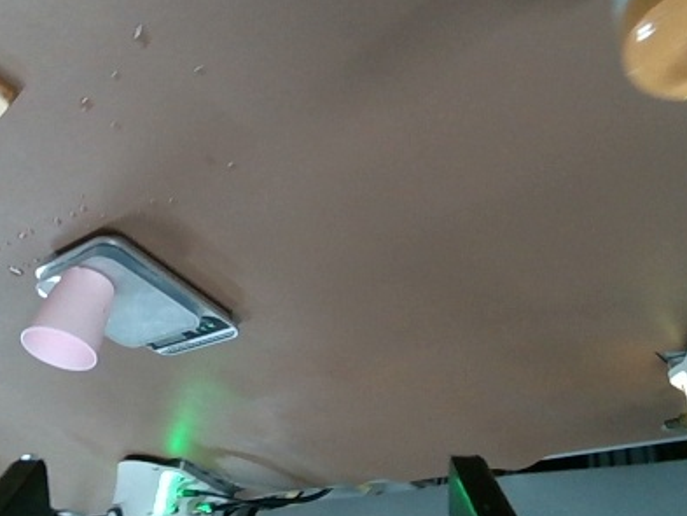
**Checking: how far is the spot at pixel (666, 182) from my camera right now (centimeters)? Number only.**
53

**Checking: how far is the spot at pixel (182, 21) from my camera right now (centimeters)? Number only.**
46

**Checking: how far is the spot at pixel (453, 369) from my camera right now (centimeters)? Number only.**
82

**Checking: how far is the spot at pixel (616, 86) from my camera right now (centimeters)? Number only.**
46

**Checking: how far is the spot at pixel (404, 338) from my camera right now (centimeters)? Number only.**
77

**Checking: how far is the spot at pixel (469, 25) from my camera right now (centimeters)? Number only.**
44

